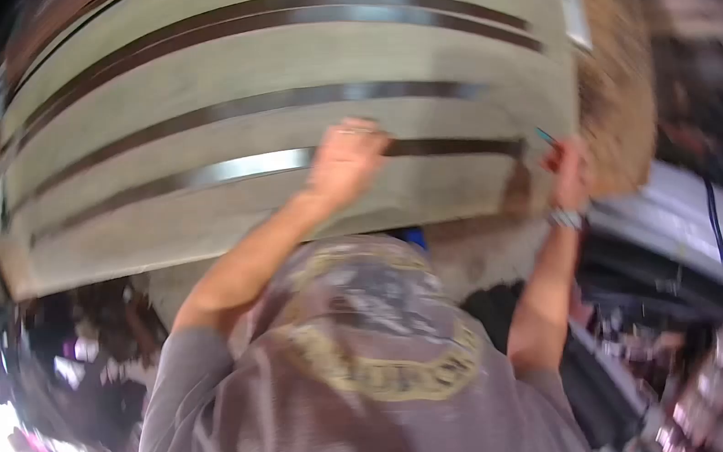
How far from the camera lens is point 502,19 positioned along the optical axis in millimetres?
400

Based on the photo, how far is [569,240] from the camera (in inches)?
12.95

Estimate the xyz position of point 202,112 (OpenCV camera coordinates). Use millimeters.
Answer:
(-269, -193, 389)

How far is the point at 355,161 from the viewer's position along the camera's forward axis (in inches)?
14.73

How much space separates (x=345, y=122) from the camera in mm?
391

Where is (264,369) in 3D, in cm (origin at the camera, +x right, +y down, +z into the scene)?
(-7.7, 11.1, 19.0)

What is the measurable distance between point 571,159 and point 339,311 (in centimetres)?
37.4

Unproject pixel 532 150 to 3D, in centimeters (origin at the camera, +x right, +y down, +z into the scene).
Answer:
(33.7, -15.5, 46.9)

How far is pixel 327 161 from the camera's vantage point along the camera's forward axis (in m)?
0.384

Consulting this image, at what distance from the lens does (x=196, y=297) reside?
0.970 feet

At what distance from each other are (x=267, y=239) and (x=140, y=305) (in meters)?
1.656

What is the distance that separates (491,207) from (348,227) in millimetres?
282

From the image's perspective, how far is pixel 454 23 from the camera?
39.6cm

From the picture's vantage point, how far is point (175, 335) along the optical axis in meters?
0.261

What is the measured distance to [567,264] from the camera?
0.328 meters

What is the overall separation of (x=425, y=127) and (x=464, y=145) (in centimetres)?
8.2

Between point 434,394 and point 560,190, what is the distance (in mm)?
340
